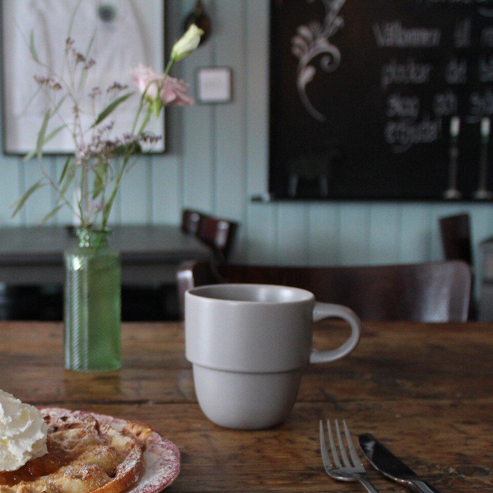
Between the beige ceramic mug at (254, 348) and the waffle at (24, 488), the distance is 224 millimeters.
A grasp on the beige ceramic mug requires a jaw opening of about 118 millimeters.
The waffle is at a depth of 590 millimeters.
